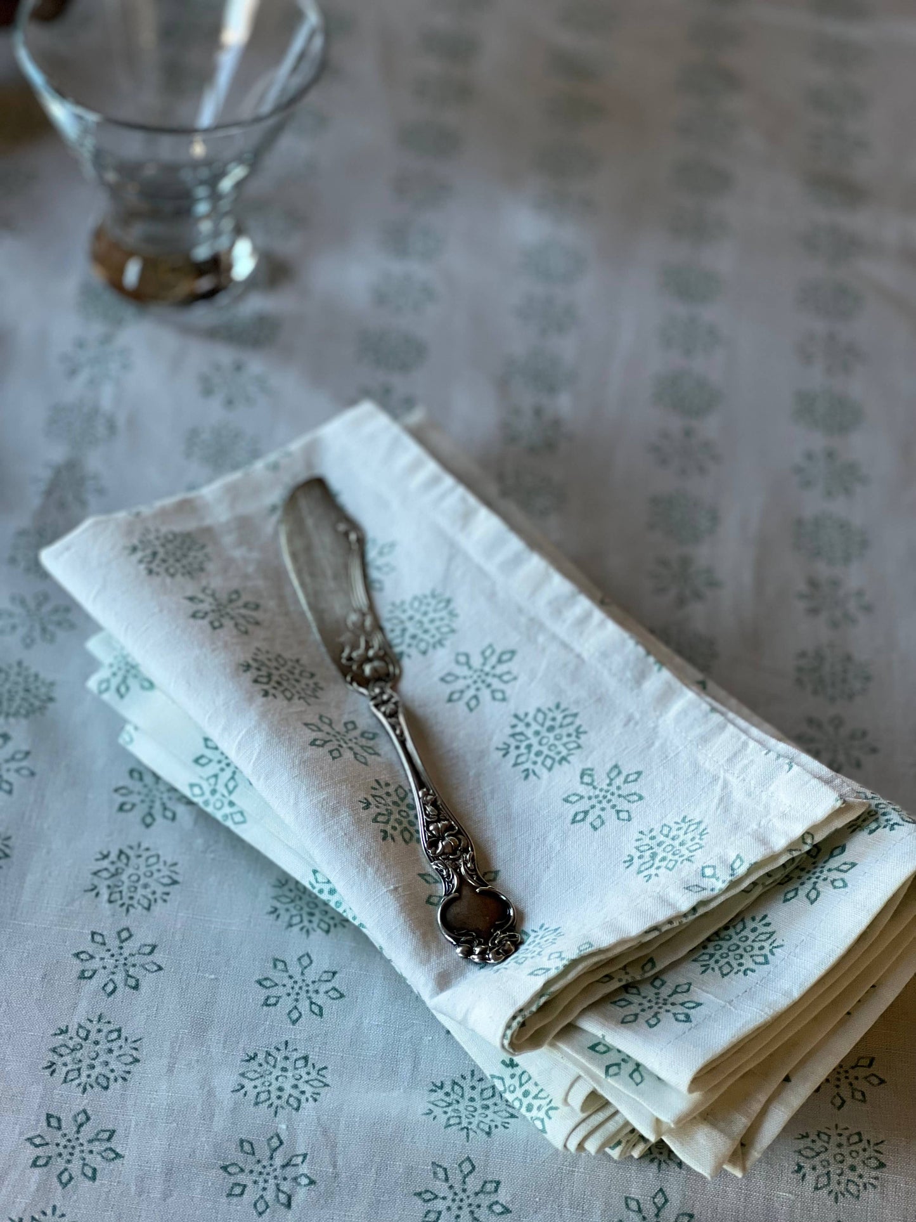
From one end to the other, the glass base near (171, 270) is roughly 6 centimeters.
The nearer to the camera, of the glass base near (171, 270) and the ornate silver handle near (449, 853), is the ornate silver handle.
